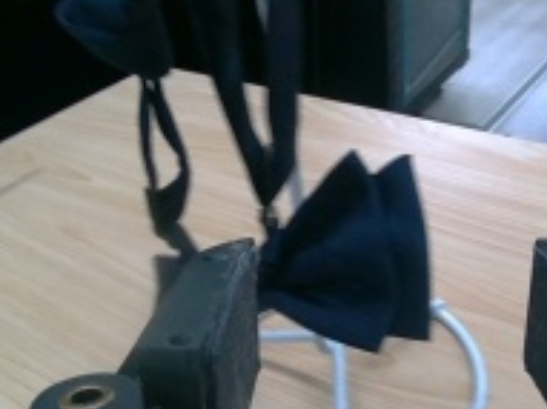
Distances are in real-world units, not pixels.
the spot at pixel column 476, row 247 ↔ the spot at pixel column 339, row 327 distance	229 millimeters.
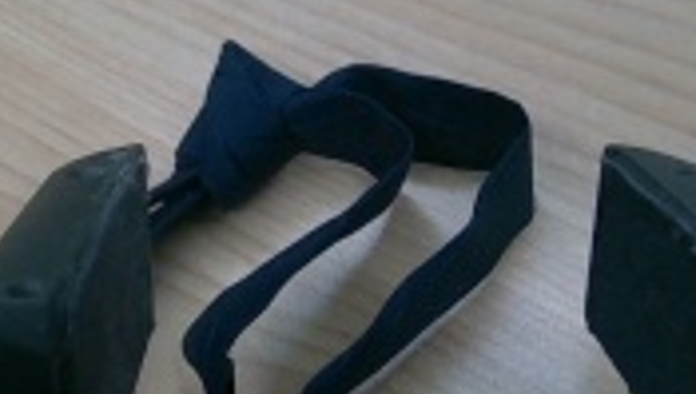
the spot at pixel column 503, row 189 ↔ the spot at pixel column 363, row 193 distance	29 millimeters.
